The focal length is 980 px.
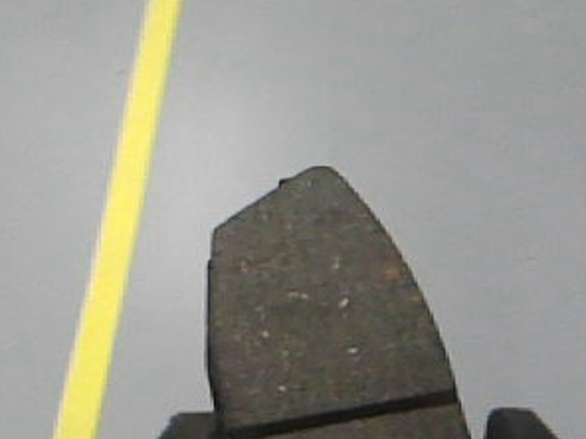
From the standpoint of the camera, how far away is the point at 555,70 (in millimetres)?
1411

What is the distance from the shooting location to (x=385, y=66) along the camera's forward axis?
1485 millimetres

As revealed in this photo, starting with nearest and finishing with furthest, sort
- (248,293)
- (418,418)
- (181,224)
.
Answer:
(418,418) < (248,293) < (181,224)

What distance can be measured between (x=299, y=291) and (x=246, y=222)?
1.8cm

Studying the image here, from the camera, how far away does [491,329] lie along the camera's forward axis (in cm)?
121.1

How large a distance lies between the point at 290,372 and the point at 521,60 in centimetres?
136.8

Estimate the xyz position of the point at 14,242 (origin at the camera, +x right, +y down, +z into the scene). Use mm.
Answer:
(-401, 33, 1456)

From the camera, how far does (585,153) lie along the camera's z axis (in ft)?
4.337

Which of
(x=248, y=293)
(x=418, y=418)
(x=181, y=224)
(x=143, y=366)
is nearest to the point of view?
(x=418, y=418)

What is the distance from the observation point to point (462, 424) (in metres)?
0.125

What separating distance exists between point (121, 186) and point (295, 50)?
0.345 metres

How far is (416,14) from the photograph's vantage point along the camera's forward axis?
1529 millimetres

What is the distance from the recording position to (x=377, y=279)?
0.147 metres

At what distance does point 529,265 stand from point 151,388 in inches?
20.05

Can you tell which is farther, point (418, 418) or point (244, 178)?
point (244, 178)

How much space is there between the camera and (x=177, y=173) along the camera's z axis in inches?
57.52

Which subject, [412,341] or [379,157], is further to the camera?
[379,157]

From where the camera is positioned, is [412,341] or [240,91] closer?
[412,341]

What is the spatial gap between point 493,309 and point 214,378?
1124 millimetres

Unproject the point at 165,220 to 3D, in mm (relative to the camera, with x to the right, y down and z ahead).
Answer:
(-181, 1, 1414)

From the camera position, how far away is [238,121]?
4.880 feet

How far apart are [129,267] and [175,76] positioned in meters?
0.355

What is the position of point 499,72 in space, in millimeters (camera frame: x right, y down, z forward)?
(304, -218, 1430)
